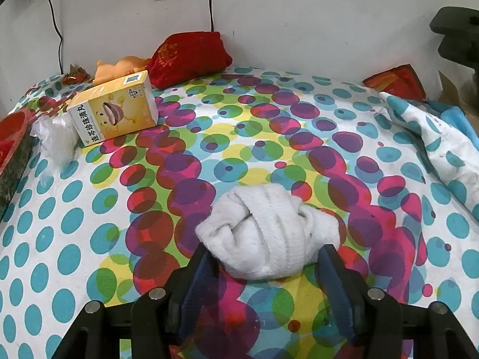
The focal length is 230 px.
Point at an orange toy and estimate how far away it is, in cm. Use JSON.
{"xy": [116, 69], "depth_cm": 22.1}
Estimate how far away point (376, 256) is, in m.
0.119
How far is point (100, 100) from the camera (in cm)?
15.4
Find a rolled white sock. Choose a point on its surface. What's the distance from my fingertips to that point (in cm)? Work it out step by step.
Where the fingertips would meet: at (267, 254), depth ≈ 12.9 cm
Rolled white sock: at (266, 231), depth ≈ 10.5 cm
Ahead = object depth − fingertip depth = 10.5 − 12.9 = -2.4 cm
Right of the fingertips ≈ 0.0 cm
Down from the fingertips ≈ -1.8 cm
Total distance = √(ahead² + right² + down²) = √((-2.4)² + 0.0² + (-1.8)²) = 3.0 cm
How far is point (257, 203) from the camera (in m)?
0.112
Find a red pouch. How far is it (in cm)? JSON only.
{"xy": [188, 56], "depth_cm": 22.7}
